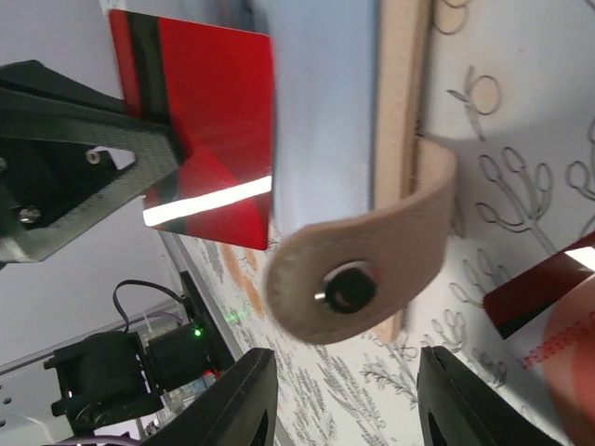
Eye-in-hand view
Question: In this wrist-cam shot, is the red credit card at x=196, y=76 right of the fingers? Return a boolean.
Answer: False

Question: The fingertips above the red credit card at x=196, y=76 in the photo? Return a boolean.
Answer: False.

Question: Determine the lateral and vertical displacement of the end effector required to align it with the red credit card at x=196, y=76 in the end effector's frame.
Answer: 53 millimetres left, 60 millimetres up.

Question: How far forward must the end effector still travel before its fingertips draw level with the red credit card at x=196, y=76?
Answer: Roughly 67 millimetres.

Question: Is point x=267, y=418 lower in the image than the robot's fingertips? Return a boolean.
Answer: True.

